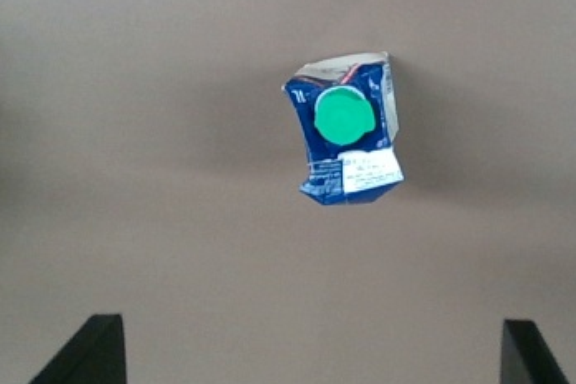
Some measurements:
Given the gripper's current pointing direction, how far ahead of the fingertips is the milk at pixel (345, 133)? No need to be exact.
About 21 centimetres
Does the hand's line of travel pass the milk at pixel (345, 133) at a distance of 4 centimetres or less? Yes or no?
Yes
